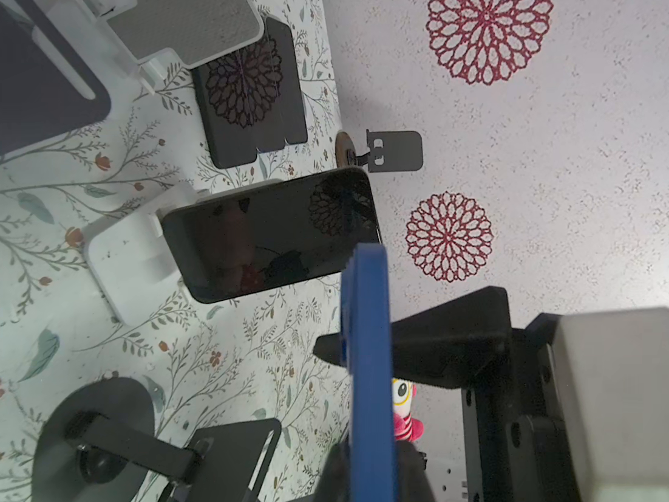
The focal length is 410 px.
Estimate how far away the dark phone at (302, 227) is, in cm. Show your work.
Actual size ≈ 14.5 cm
Opposite edges: (175, 258), (375, 210)
Size in the image = sqrt((375 - 175)^2 + (258 - 210)^2) = 206 px
Distance from the camera = focal length * actual size / size in the image = 410 * 14.5 / 206 = 28.9 cm
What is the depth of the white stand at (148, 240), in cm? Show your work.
Actual size ≈ 6.5 cm
Opposite edges: (131, 213), (177, 287)
Size in the image = sqrt((177 - 131)^2 + (287 - 213)^2) = 87 px
Distance from the camera = focal length * actual size / size in the image = 410 * 6.5 / 87 = 30.6 cm
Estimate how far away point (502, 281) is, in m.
0.803
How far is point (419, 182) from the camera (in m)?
0.800
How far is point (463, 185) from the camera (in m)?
0.781
